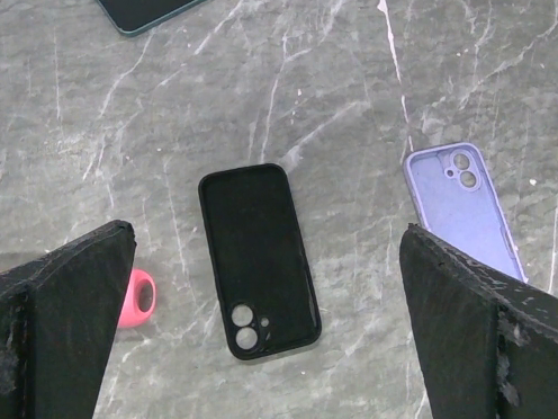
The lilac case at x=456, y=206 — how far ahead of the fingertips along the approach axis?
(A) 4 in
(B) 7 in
B

